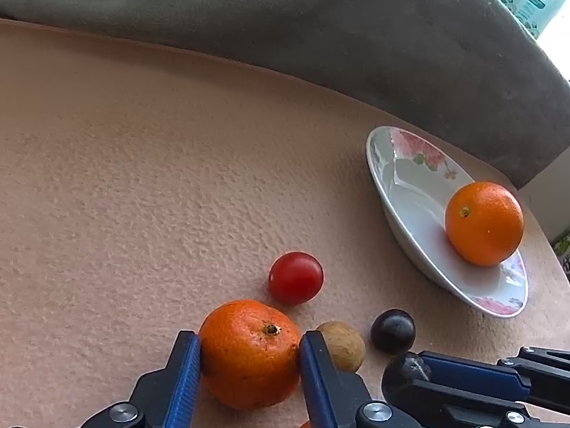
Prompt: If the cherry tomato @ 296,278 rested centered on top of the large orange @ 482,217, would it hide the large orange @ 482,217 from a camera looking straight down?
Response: no

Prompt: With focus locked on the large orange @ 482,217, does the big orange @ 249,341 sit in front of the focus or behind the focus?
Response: in front of the focus

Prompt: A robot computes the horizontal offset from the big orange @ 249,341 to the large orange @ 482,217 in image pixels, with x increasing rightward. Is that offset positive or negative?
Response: positive

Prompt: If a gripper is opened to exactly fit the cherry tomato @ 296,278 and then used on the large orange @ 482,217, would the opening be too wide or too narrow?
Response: too narrow

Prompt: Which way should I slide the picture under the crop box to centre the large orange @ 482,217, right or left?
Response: left

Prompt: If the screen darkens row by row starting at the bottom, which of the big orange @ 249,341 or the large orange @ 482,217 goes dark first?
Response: the big orange

